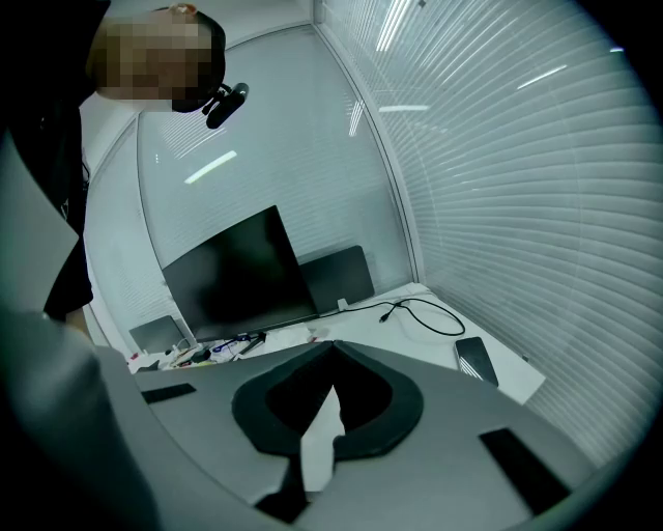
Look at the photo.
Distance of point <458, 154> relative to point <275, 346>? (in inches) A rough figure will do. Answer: 32
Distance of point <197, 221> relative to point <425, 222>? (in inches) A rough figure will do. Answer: 40
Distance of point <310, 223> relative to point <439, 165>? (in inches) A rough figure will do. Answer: 20
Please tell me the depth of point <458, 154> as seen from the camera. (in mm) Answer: 282
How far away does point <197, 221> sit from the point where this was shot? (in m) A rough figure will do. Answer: 0.61
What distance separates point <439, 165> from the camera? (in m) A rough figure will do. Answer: 0.36
